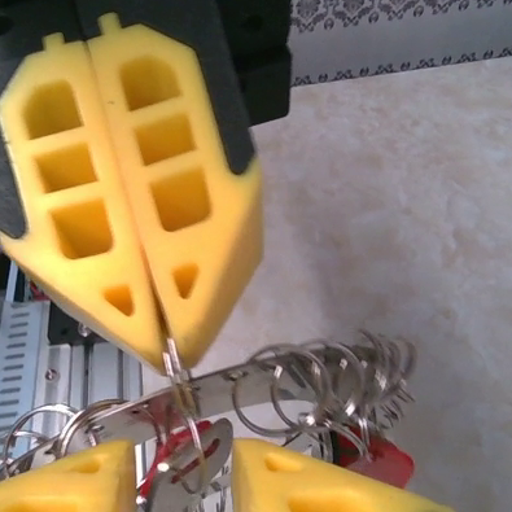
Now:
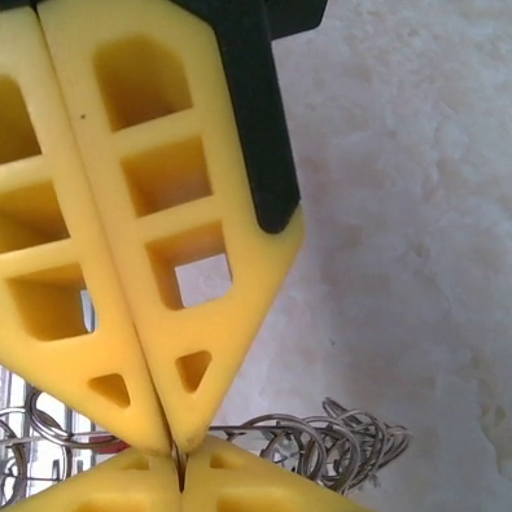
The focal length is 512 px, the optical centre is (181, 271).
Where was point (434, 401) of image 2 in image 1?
[482, 457]
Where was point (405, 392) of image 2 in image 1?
[451, 450]
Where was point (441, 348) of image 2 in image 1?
[481, 404]
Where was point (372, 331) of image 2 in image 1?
[410, 392]
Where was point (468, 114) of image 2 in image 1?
[476, 188]
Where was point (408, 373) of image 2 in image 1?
[452, 432]
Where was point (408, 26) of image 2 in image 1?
[410, 118]
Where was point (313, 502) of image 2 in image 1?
on the gripper
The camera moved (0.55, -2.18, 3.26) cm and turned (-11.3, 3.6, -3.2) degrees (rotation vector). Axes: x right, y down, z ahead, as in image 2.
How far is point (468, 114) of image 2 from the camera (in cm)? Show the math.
In image 1: (476, 188)
Lens distortion: small
Corrected for the turn = (476, 188) rotated by (11.3, -3.6, 3.2) degrees = (455, 101)
Shift in x = 455 - 468 = -13 px
Pixels from centre = 455 - 181 = 274 px
Depth = (focal length * move right - pixels from centre * move ahead) / shift = (512 * 0.55 - 274 * 3.26) / (-13) = (281.6 - 893.24) / (-13) = -611.64 / (-13) = 47.0 cm
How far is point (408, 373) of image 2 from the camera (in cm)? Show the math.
In image 1: (452, 432)
Lens distortion: small
Corrected for the turn = (452, 432) rotated by (11.3, -3.6, 3.2) degrees = (396, 336)
Shift in y = 336 - 373 = -37 px
Pixels from centre = 336 - 271 = 65 px
Depth = (focal length * move down - pixels from centre * move ahead) / shift = (512 * (-2.18) - 65 * 3.26) / (-37) = (-1116.16 - 211.9) / (-37) = -1328.06 / (-37) = 35.9 cm
